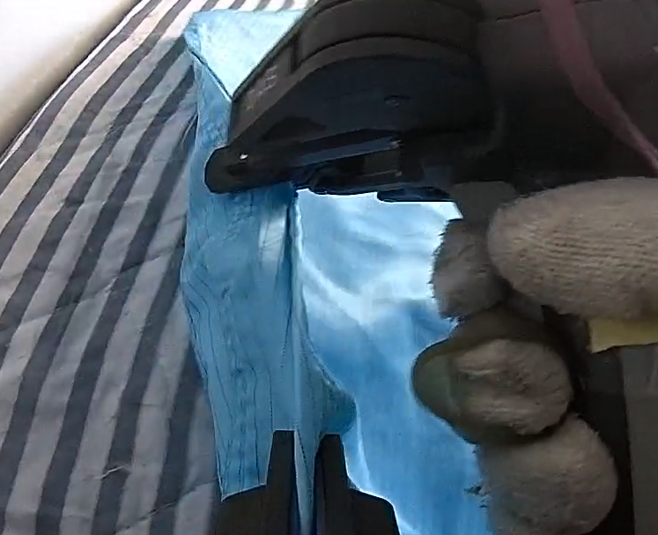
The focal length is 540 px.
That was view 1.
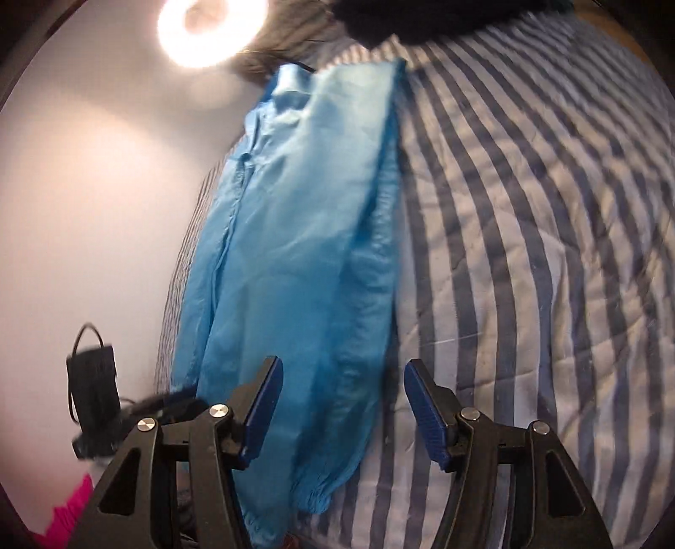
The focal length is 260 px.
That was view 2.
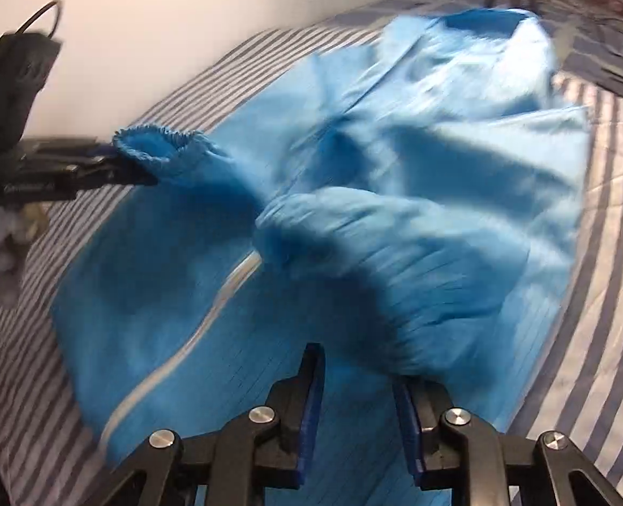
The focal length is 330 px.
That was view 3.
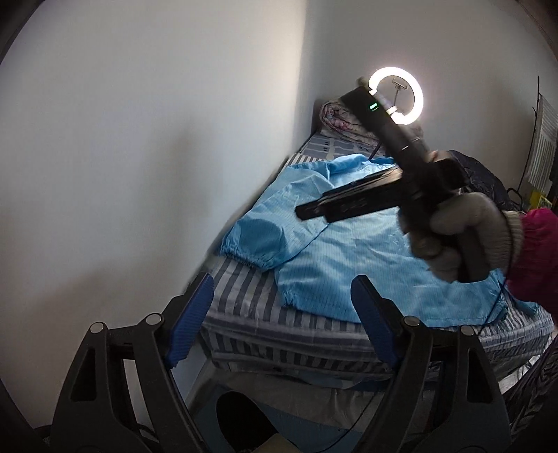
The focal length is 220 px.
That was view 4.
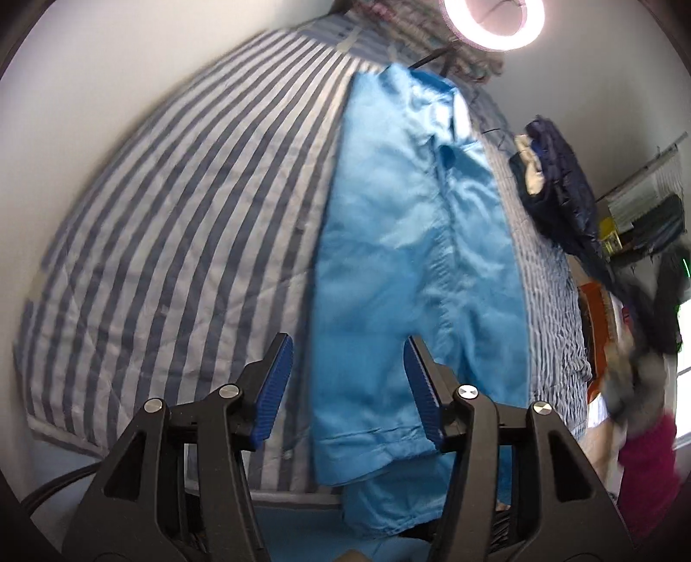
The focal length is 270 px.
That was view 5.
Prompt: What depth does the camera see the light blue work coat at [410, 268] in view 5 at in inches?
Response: About 10 inches

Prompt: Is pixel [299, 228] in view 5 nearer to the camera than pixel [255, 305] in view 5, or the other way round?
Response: Pixel [255, 305] in view 5

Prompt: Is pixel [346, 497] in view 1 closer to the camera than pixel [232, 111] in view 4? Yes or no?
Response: Yes

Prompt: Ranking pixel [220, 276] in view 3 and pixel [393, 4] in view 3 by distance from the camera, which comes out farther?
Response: Pixel [393, 4] in view 3

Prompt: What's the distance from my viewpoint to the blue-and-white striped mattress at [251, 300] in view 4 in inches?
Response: About 12 inches

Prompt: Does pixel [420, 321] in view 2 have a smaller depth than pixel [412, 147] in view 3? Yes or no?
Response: Yes

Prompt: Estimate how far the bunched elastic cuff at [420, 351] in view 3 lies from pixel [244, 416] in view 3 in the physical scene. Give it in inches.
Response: About 2 inches

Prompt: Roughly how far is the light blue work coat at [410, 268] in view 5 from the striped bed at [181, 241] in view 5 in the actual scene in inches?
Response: About 8 inches

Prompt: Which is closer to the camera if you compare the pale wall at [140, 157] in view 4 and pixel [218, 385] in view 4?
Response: The pale wall at [140, 157] in view 4

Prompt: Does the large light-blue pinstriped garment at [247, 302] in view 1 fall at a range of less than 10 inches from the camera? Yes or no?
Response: Yes

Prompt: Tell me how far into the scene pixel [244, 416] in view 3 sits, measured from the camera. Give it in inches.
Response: About 3 inches

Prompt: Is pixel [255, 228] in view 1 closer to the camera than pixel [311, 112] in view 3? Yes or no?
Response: Yes

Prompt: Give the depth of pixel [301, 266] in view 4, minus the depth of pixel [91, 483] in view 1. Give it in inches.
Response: 6 inches

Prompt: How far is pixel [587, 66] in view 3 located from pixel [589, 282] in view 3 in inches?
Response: About 16 inches

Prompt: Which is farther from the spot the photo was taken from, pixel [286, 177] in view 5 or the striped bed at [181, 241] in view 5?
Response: Pixel [286, 177] in view 5

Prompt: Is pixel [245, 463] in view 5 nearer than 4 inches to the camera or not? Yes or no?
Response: No

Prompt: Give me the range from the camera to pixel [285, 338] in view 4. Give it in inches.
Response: About 11 inches

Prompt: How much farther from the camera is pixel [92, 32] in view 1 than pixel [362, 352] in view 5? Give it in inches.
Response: 8 inches

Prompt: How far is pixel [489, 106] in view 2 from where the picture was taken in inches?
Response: About 5 inches

